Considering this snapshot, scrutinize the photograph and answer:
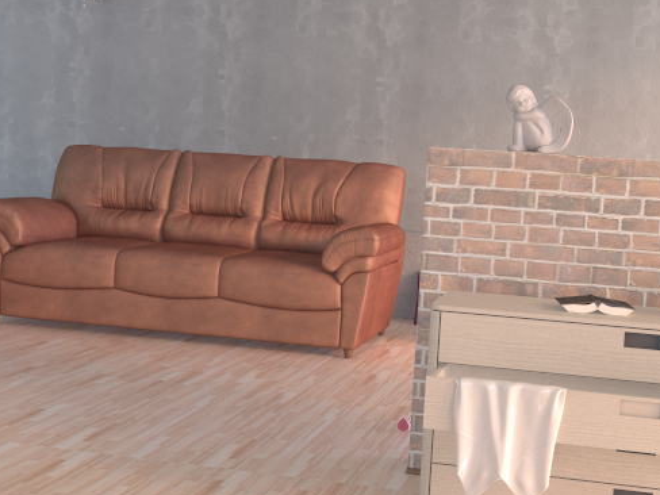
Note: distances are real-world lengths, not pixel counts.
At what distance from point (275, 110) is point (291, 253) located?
162cm

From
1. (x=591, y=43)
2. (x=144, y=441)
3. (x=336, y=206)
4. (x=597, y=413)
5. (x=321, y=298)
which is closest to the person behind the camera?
(x=597, y=413)

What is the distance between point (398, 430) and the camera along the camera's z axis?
448cm

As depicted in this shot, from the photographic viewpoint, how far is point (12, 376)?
16.6ft

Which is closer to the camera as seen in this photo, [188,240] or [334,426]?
[334,426]

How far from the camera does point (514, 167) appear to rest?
375 centimetres

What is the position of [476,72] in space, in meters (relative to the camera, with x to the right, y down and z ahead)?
(0.91, -1.09, 7.38)

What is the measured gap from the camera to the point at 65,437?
4.11 meters

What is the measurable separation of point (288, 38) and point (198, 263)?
217cm

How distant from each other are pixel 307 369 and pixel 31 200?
6.72 ft

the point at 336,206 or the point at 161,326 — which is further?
the point at 336,206

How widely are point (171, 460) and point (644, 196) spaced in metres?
1.72

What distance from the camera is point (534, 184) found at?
3737 mm

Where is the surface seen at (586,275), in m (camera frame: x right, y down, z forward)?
(0.80, 0.09, 3.72)

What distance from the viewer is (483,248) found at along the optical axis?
12.4 ft

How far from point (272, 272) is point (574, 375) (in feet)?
9.26

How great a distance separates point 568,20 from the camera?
23.7ft

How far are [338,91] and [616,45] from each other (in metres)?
1.74

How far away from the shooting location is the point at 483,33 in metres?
7.35

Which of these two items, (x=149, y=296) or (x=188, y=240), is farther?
(x=188, y=240)

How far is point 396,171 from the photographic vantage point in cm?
664

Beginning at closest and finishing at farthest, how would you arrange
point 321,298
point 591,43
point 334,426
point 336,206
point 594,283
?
point 594,283 → point 334,426 → point 321,298 → point 336,206 → point 591,43

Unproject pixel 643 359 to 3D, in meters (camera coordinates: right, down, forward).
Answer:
(0.85, 0.30, 3.25)
